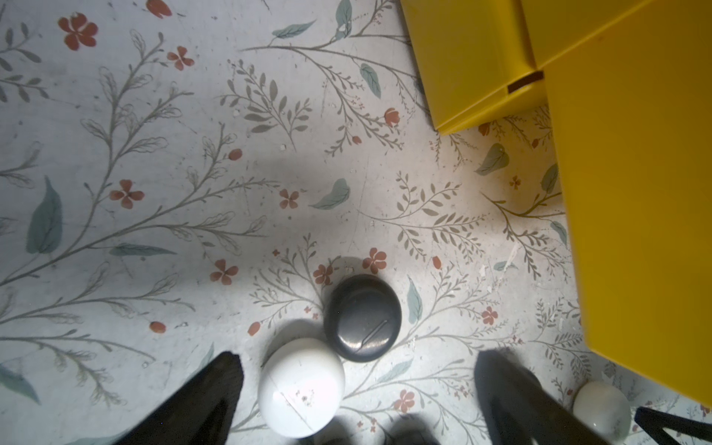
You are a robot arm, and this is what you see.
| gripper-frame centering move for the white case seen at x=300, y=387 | left 30 mm, then down 48 mm |
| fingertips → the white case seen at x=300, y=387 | 60 mm |
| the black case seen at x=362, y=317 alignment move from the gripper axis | right 4 mm, then down 24 mm |
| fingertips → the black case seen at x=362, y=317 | 50 mm |
